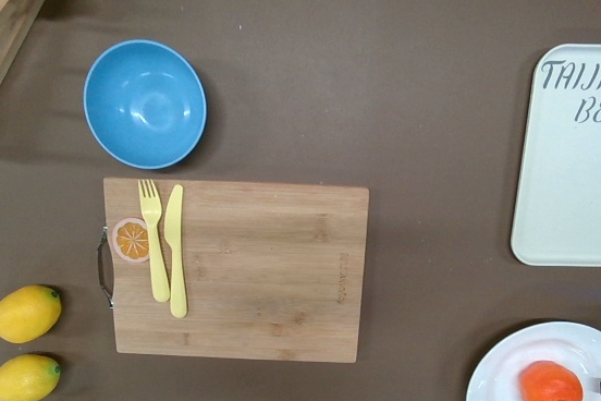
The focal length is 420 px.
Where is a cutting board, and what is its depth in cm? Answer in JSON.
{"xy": [273, 252], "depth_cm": 53.7}
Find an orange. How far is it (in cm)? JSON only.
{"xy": [552, 390], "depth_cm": 53.7}
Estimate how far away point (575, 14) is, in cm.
48.2
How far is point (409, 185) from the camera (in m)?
0.530
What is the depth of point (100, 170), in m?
0.524
